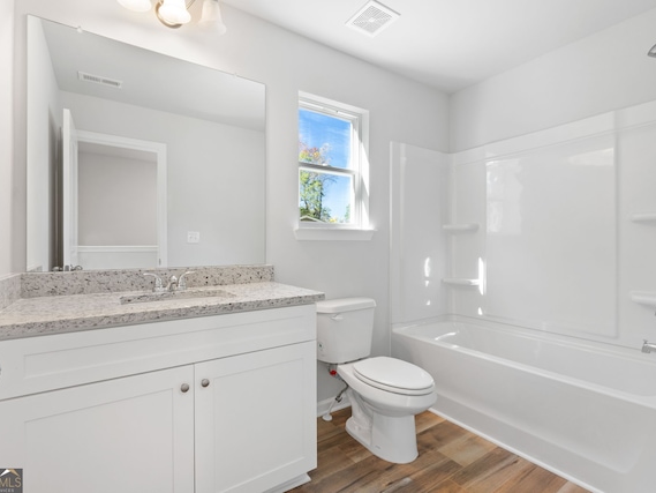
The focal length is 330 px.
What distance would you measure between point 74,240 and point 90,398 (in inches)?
31.2

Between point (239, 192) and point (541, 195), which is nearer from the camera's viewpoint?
point (239, 192)

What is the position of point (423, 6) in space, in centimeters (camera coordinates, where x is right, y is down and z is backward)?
(53, -134, -188)

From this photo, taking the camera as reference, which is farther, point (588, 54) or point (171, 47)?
point (588, 54)

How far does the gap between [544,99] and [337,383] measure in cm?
247

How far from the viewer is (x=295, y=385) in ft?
4.88

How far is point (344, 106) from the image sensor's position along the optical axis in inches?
93.1

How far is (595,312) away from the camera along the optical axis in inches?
84.4

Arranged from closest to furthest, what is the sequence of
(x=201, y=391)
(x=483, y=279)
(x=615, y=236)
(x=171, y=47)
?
(x=201, y=391) → (x=171, y=47) → (x=615, y=236) → (x=483, y=279)

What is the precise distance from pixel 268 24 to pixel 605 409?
105 inches

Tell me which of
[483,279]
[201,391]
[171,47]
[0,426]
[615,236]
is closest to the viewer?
[0,426]

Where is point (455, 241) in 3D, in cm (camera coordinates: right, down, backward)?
(112, -4, -295)

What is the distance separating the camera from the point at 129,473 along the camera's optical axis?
1.10 metres

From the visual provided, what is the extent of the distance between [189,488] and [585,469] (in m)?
1.78

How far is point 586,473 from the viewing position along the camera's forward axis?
5.27 feet

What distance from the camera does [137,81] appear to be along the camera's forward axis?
1.62m

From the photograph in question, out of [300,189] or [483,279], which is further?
[483,279]

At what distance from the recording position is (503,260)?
8.59 ft

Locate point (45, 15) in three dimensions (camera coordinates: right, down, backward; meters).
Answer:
(-1.23, -1.00, -1.40)

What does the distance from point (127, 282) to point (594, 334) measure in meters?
2.74

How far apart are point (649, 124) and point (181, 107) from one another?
2605 mm

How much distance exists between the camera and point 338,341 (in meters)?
2.03

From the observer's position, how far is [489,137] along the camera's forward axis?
2721mm
